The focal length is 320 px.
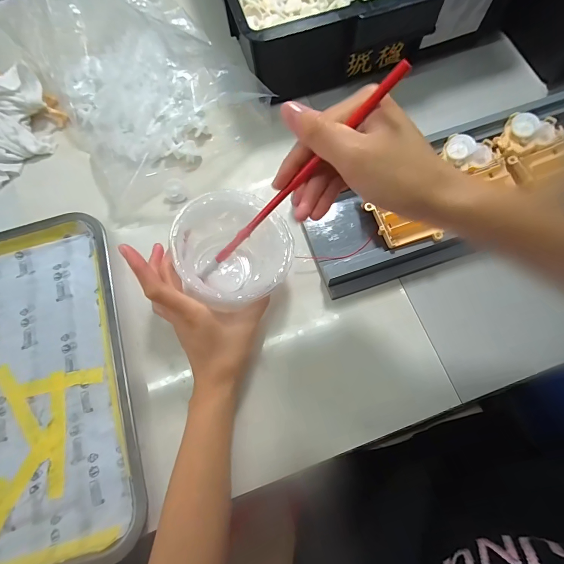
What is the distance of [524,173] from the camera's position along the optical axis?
0.348 m

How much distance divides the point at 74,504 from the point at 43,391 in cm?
11.4

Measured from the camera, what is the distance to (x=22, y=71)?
1.371ft

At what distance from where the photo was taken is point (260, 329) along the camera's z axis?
0.347 meters

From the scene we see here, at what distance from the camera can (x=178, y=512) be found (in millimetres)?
261

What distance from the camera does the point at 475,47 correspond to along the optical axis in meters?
0.464

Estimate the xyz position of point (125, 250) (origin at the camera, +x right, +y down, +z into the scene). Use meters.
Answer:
(-0.119, -0.024, 0.247)

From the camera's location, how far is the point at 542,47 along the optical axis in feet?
1.349

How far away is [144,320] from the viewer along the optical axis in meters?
0.357

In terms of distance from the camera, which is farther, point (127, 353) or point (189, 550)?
point (127, 353)

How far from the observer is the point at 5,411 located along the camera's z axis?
334 millimetres

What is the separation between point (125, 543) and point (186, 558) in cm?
7.1

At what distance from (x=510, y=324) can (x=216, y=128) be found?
1.328ft

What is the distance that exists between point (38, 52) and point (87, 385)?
40.7 centimetres

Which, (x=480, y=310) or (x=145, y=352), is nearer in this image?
(x=480, y=310)

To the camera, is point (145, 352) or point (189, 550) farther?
point (145, 352)

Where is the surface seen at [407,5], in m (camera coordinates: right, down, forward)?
(0.134, -0.295, 0.346)

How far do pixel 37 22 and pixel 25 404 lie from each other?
1.407 ft

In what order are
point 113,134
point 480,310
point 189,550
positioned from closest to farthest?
point 189,550 < point 480,310 < point 113,134

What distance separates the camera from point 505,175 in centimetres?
35.1

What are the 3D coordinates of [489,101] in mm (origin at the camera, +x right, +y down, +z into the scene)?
(305, -264, 475)

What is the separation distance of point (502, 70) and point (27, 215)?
670 mm

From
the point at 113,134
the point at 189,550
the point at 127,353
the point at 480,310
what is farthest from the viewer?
the point at 113,134
